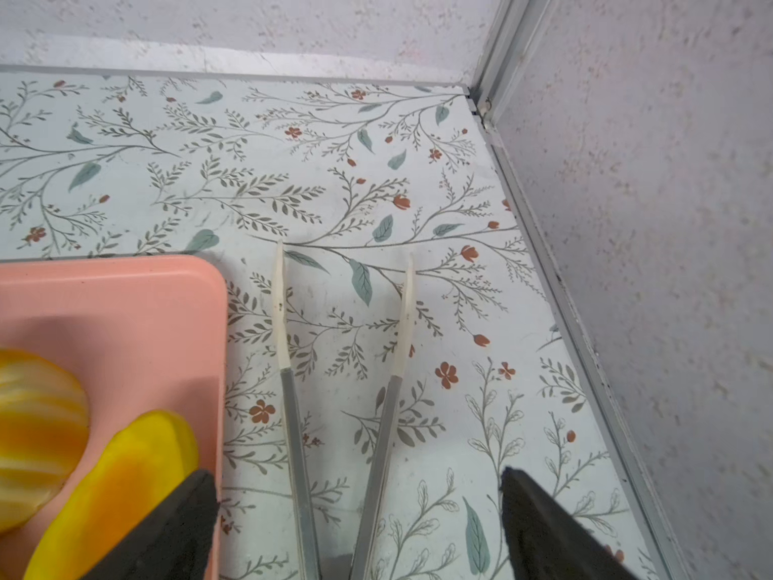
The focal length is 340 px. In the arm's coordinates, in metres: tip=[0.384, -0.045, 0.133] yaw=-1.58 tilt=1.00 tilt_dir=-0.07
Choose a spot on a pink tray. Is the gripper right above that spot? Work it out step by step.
Pink tray: pixel (125, 321)
Spot straight below the gripper: (336, 499)
Error right in the image ≈ -0.144 m
Error up in the image ≈ 0.098 m
Image right, in the arm's axes = (cos(yaw), sin(yaw)) = (cos(-1.58), sin(-1.58)) = (-0.009, -1.000)
Image up, in the arm's axes = (-sin(yaw), cos(yaw)) = (1.000, -0.009)
Move = error right * image right + error up * image up = -0.144 * (-0.009, -1.000) + 0.098 * (1.000, -0.009) = (0.099, 0.143) m
New position = tip + move = (0.384, -0.045) + (0.099, 0.143) = (0.483, 0.098) m
Length of the move = sqrt(0.099^2 + 0.143^2) = 0.174 m
Lined up (within 0.02 m)? 0.174 >= 0.02, so no
